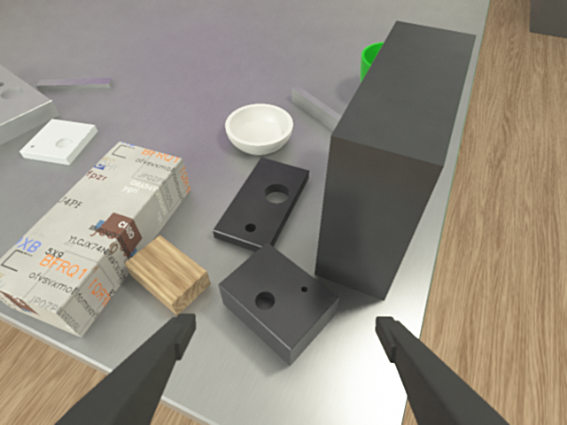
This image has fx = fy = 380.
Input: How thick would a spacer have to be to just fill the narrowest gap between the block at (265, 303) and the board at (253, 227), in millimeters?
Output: 7
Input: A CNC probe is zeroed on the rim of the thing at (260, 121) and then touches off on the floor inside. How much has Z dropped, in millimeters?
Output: 17
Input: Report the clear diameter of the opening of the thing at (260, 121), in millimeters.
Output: 68
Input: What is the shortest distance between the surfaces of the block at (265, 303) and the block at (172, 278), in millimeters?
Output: 21
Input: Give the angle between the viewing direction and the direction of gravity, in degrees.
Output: 40
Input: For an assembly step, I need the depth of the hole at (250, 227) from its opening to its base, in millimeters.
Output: 9
